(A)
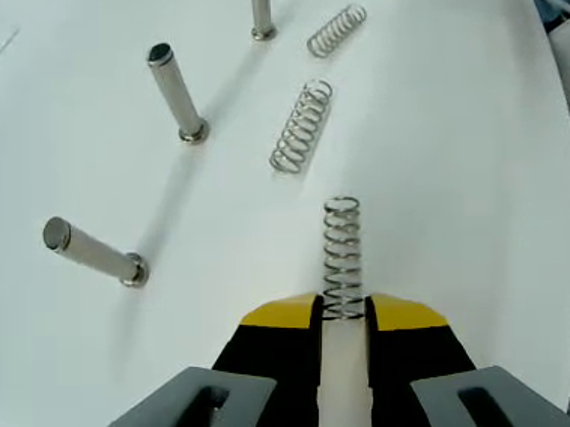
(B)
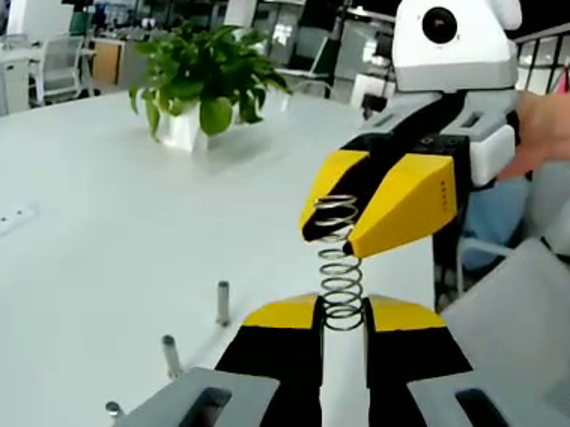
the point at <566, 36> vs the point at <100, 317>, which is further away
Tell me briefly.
the point at <566, 36>
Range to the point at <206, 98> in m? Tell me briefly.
0.614 m, roughly.
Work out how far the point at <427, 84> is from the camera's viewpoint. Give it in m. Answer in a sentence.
It's about 0.171 m away.
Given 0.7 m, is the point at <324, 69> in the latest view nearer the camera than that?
no
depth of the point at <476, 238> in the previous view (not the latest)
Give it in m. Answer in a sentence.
Its depth is about 0.134 m.
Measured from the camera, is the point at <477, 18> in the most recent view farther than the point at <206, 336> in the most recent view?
no
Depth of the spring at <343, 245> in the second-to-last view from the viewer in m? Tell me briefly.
0.138 m or so.
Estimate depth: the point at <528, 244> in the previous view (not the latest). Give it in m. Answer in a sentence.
The point at <528, 244> in the previous view (not the latest) sits about 0.129 m away.
